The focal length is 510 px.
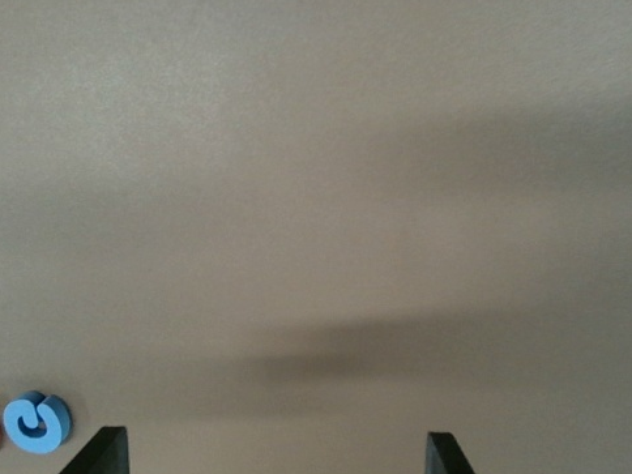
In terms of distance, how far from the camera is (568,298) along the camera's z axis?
0.212 m

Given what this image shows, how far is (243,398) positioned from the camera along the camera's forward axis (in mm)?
239

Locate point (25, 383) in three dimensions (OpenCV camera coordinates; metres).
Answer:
(-0.148, 0.075, 0.251)

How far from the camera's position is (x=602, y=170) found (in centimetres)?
20.0

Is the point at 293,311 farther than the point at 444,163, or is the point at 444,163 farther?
the point at 293,311

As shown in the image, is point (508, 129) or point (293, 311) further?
point (293, 311)

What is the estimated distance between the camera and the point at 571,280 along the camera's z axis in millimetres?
210

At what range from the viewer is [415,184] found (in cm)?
20.8

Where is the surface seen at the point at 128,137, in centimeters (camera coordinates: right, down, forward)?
(-8.0, -4.2, 21.6)

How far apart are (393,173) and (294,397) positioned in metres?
0.114

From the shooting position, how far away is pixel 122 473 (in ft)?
0.469

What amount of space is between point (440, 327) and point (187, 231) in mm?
119

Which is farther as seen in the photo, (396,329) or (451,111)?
(396,329)

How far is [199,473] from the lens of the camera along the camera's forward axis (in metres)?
0.252

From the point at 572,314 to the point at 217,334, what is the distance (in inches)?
6.17

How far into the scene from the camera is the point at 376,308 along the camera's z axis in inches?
8.75

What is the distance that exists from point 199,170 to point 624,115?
0.169 m

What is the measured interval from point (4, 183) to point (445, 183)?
0.194m

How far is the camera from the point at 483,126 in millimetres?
200

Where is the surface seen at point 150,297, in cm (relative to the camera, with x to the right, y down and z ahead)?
(-7.7, 2.8, 23.2)

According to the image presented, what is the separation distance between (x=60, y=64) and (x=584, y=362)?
0.257m
